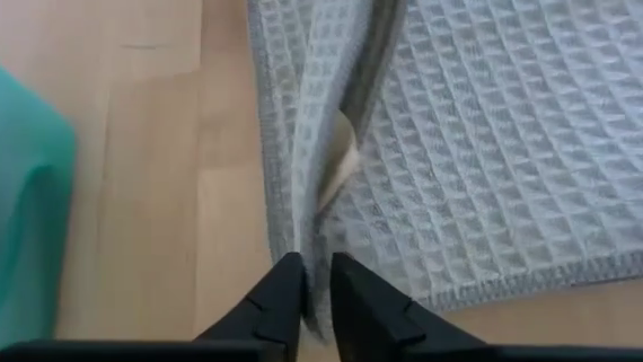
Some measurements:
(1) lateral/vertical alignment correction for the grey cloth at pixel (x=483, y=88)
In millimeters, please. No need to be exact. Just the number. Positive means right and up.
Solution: (+61, +51)
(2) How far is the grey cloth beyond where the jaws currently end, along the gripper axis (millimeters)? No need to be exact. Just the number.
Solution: 41
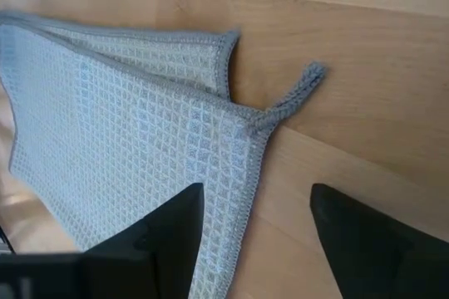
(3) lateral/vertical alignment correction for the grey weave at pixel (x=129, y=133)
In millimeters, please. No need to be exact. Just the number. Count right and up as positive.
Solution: (-82, +3)
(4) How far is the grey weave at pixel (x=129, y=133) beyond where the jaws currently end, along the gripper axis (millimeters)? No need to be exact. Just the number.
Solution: 76
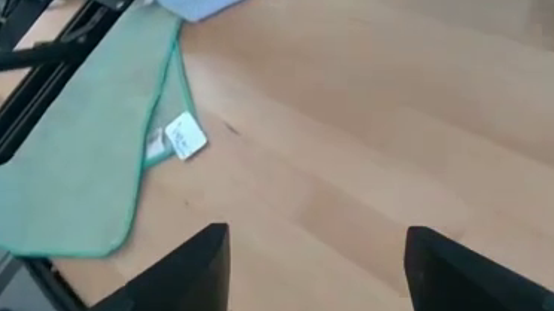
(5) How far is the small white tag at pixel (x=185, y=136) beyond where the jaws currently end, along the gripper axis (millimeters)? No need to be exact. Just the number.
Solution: 406
